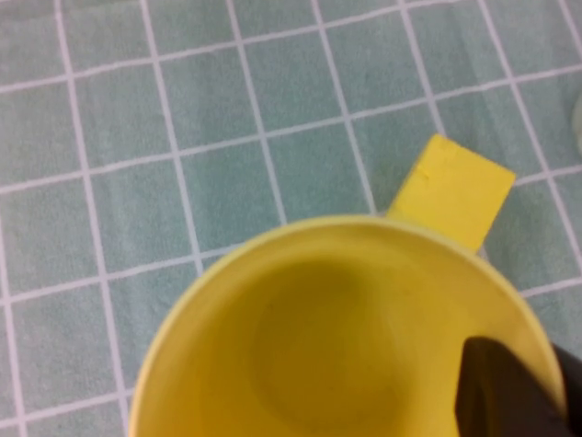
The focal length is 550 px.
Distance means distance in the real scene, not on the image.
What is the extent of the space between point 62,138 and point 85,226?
0.149 feet

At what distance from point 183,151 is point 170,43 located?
5.7 centimetres

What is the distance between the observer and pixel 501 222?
272mm

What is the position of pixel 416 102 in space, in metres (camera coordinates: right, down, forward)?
(0.063, -0.058, 0.282)

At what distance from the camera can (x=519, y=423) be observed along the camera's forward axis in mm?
81

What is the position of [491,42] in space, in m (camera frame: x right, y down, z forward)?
(0.102, -0.090, 0.290)

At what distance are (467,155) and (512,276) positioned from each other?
0.240 ft

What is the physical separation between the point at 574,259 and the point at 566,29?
0.121 meters

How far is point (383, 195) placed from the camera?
0.878 ft

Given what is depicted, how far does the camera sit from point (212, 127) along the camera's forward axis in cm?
27.2

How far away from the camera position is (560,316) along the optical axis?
26.0cm

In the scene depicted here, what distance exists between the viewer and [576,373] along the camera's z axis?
0.096 m

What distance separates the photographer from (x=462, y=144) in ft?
0.903

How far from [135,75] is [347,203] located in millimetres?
122

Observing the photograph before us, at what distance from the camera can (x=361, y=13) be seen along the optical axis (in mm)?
290

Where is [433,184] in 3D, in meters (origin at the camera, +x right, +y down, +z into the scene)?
(0.057, -0.014, 0.225)

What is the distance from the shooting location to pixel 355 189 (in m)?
0.269

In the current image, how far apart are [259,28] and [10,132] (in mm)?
132
